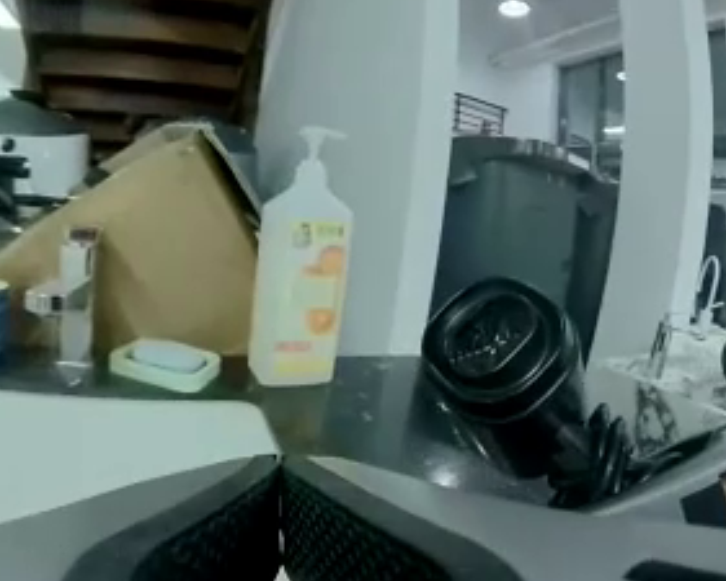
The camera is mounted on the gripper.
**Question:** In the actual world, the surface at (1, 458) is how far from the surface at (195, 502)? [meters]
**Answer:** 0.288 m.

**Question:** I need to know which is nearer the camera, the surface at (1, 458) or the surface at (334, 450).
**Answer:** The surface at (1, 458).

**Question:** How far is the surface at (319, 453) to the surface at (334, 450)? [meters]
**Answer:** 0.015 m.

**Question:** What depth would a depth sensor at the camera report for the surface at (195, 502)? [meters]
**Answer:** 0.074 m.

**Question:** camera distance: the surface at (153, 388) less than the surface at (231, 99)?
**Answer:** Yes.

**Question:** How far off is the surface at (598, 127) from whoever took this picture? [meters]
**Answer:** 3.698 m.

